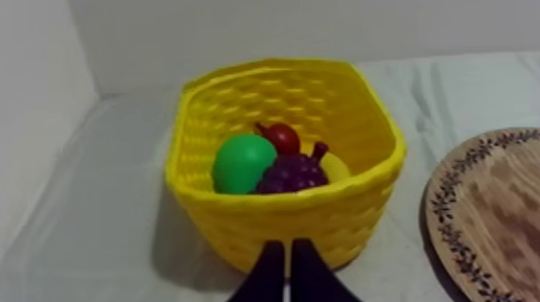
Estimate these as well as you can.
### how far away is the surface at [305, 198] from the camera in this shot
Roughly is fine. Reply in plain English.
The distance from the camera to the surface at [305, 198] is 0.26 m.

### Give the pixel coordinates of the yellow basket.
[282, 228]

